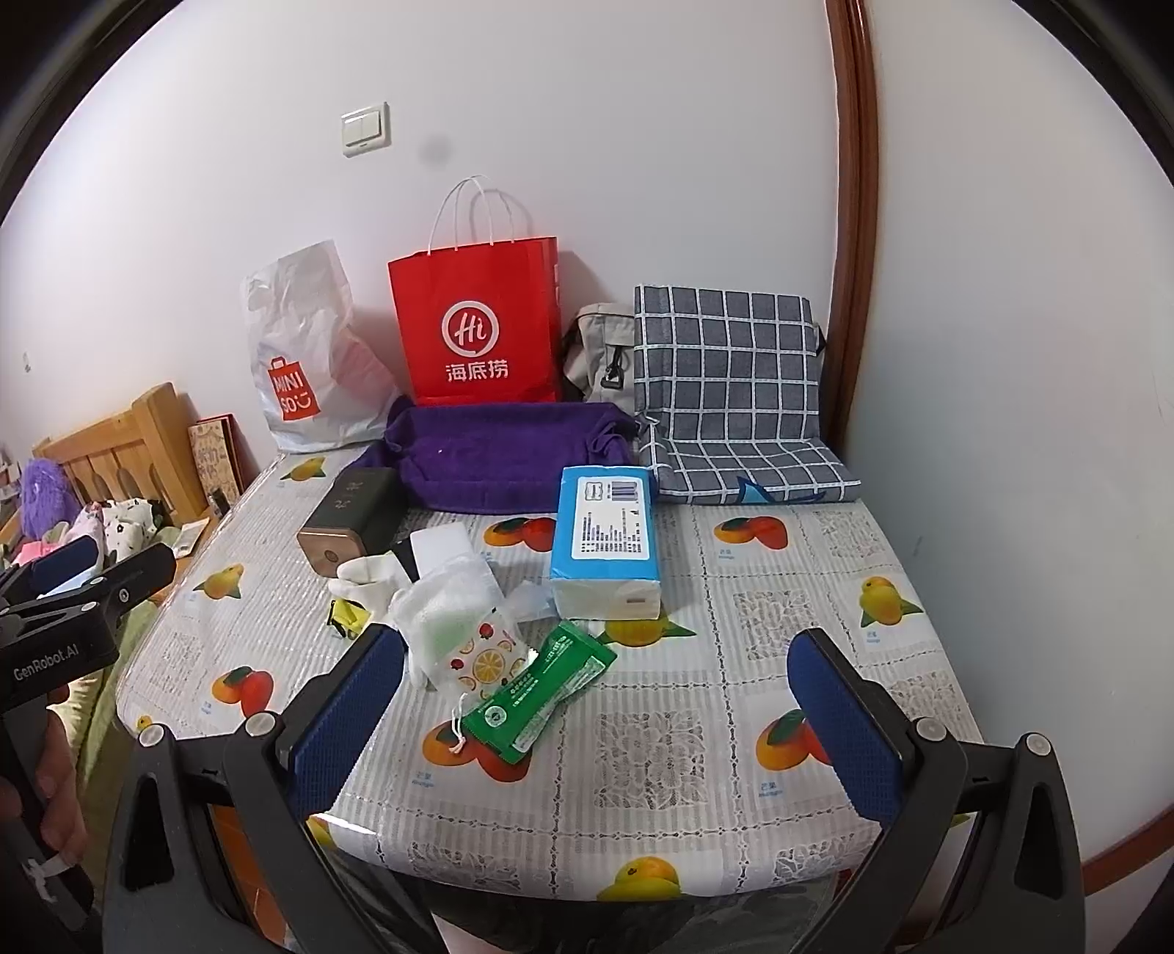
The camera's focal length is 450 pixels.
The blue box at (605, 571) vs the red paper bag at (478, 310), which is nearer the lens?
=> The blue box.
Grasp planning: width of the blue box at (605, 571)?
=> 8.6 centimeters.
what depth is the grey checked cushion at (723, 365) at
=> 56.8 centimeters.
